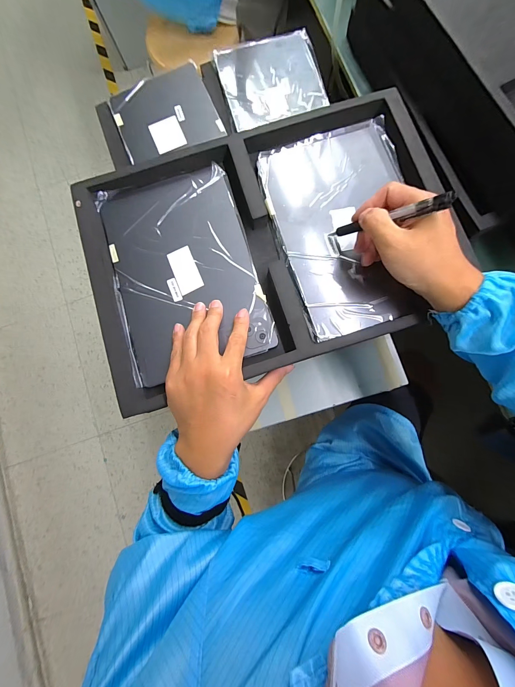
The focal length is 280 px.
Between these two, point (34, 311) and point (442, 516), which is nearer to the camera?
point (442, 516)

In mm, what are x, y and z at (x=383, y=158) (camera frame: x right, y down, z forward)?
(163, -239, 362)

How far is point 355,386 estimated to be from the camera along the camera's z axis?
53.6 centimetres

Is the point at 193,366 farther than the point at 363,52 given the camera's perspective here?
No

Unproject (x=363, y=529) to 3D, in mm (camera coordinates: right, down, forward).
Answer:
(112, 197, 297)

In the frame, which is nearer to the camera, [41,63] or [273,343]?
[273,343]

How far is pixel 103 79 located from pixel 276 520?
1902 mm

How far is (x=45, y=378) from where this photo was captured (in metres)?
1.157

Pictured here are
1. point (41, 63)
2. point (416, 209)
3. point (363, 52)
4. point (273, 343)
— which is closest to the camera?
point (416, 209)

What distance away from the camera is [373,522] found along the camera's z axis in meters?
0.309

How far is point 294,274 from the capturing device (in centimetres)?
34.5

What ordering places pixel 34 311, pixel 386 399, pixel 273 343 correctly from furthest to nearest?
1. pixel 34 311
2. pixel 386 399
3. pixel 273 343

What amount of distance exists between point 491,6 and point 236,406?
2.042 feet

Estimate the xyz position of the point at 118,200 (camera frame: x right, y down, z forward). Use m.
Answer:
(-0.182, -0.187, 0.366)

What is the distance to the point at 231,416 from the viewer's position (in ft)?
0.928

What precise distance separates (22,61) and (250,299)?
1.987m

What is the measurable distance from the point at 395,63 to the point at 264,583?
2.292ft

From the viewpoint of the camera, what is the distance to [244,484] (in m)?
1.060

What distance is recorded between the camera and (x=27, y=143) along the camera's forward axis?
1.292 metres

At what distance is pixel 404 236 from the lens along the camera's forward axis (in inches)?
10.29

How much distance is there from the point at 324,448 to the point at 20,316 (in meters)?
1.310

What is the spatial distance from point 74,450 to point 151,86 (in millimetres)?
1184

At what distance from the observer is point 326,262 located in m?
0.345
